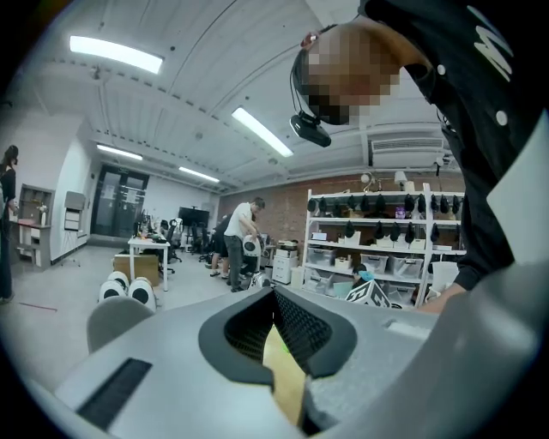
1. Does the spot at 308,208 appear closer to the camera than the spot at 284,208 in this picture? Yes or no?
Yes.
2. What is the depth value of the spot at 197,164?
338 centimetres.
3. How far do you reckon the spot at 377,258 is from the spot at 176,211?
564 centimetres.
